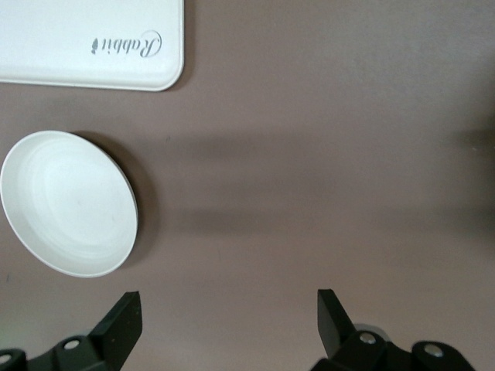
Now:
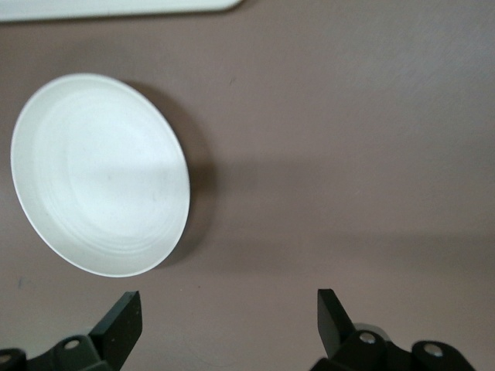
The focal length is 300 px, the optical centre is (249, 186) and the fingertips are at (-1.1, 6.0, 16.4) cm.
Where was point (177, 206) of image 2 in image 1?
[130, 225]
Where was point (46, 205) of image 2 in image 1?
[29, 220]
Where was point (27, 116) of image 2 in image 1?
[11, 156]
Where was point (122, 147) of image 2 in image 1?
[87, 179]
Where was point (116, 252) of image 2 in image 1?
[86, 257]
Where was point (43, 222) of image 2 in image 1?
[26, 233]
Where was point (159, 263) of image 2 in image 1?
[120, 265]
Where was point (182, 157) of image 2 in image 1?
[131, 189]
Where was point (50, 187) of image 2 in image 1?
[32, 206]
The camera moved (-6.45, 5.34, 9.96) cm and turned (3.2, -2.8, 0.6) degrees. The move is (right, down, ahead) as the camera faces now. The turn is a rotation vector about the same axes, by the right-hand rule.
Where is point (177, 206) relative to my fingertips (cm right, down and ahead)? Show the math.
In image 1: (130, 225)
Lens distortion: small
With the camera's turn undone = (130, 225) rotated by (-3.2, 2.8, -0.6) degrees = (146, 242)
Parallax in y = 242 - 206 = 36 px
Pixels from centre = 242 - 186 = 56 px
Depth = (focal length * move down - pixels from centre * move ahead) / parallax = (300 * 5.34 - 56 * 9.96) / 36 = (1602 - 557.76) / 36 = 1044.24 / 36 = 29.0 cm
Right of the camera = (x - centre x) * depth / focal length = (177 - 249) * 29.0 / 300 = -7.0 cm
Down from the camera = (y - centre y) * depth / focal length = (206 - 186) * 29.0 / 300 = 1.9 cm
From the fingertips = (right, down, depth) - fingertips = (-7.0, 1.9, 29.0) - (-1.1, 6.0, 16.4) = (-5.9, -4.1, 12.6) cm
Between the fingers? no
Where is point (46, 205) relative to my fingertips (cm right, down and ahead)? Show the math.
In image 1: (29, 220)
Lens distortion: small
With the camera's turn undone = (29, 220) rotated by (-3.2, 2.8, -0.6) degrees = (50, 238)
Parallax in y = 238 - 205 = 33 px
Pixels from centre = 238 - 186 = 52 px
Depth = (focal length * move down - pixels from centre * move ahead) / parallax = (300 * 5.34 - 52 * 9.96) / 33 = (1602 - 517.92) / 33 = 1084.08 / 33 = 32.9 cm
Right of the camera ~ -22.4 cm
Down from the camera ~ 2.0 cm
From the fingertips = (right, down, depth) - fingertips = (-22.4, 2.0, 32.9) - (-1.1, 6.0, 16.4) = (-21.3, -4.0, 16.5) cm
Between the fingers? no
